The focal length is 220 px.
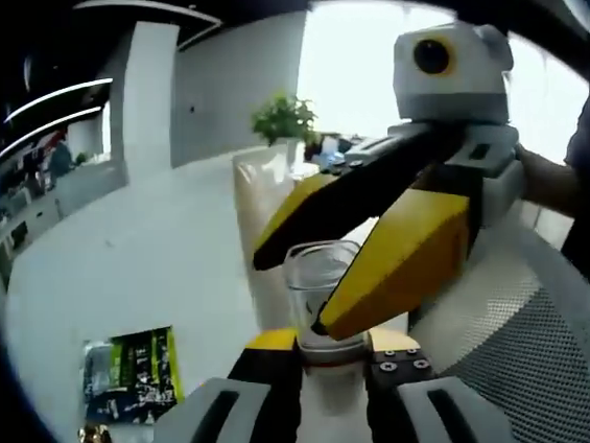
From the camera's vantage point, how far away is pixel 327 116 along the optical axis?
2.174 m

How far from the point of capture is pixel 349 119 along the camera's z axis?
7.024ft

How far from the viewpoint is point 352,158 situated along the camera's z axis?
104 millimetres

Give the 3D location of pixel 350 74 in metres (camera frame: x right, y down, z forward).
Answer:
(0.532, -1.593, 1.949)

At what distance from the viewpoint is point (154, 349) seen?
17.9 centimetres

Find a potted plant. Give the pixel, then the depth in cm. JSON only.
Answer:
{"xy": [281, 121], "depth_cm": 96.7}

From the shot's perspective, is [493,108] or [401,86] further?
[401,86]

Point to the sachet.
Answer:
[132,374]

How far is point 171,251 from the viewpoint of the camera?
1.181 feet

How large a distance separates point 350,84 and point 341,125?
1.625 ft

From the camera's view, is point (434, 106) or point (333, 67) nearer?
point (434, 106)

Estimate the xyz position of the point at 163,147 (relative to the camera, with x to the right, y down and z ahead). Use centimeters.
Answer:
(-170.2, -94.2, 235.1)

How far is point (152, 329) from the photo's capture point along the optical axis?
20.5 cm

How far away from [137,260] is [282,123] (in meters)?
0.855

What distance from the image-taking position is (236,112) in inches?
95.50

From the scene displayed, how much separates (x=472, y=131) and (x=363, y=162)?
0.063 m

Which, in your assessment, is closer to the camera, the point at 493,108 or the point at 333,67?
the point at 493,108

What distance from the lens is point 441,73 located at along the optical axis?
0.081 m

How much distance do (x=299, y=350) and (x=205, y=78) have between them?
3.201m
